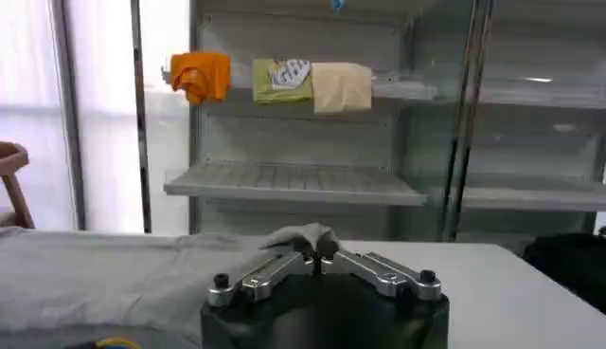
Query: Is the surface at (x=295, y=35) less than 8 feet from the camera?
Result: Yes.
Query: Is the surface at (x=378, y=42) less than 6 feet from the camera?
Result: Yes.
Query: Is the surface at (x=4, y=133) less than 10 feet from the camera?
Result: Yes.
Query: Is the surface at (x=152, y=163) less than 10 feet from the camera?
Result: Yes.
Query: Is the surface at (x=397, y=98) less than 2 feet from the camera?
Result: No.
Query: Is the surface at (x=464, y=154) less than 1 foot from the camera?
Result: No.
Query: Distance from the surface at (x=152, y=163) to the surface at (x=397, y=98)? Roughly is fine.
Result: ~4 feet
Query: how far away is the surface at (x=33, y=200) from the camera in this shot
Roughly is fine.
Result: That's 6 feet.
